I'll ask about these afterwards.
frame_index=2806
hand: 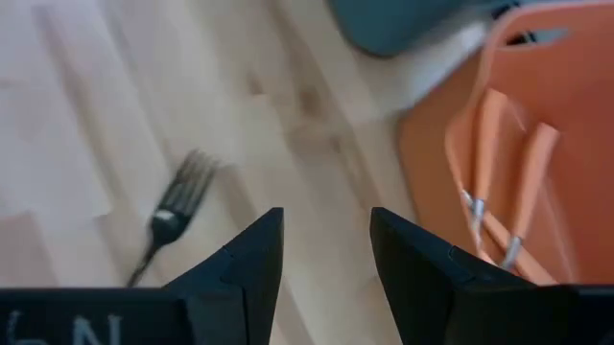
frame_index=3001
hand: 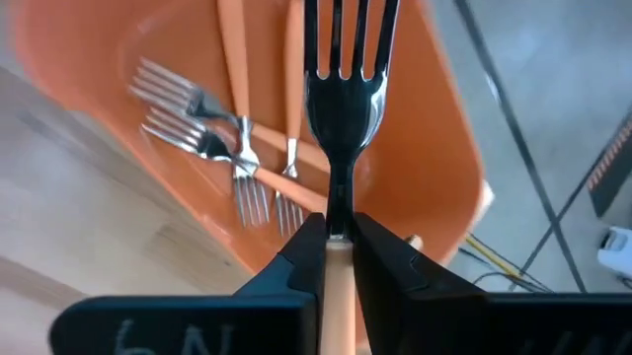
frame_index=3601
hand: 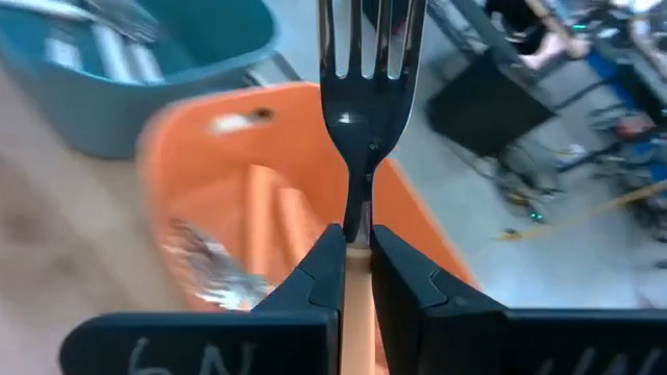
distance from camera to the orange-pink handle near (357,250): 100 millimeters
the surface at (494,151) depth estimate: 2456 millimeters
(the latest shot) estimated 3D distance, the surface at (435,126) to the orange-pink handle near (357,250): 2344 millimeters
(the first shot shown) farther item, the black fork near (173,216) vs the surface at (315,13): the surface at (315,13)
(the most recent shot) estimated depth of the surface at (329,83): 102 millimeters
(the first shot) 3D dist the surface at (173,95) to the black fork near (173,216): 90 millimeters
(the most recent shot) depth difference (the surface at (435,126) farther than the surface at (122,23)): 1961 millimeters
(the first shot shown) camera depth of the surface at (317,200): 250 millimeters
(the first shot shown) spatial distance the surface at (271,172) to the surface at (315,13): 147 millimeters
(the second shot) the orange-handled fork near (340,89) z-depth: 96 millimeters
